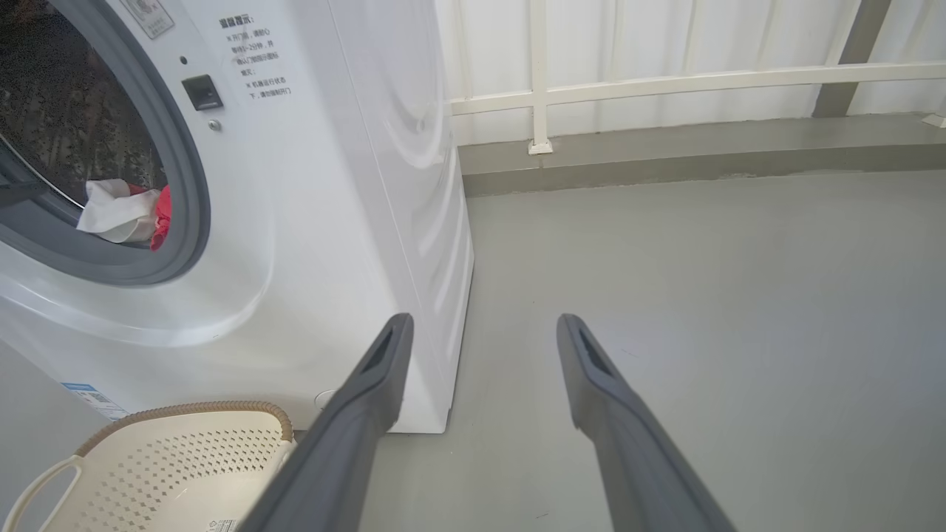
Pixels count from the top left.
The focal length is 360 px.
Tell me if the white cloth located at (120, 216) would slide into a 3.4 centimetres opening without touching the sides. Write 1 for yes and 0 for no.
0
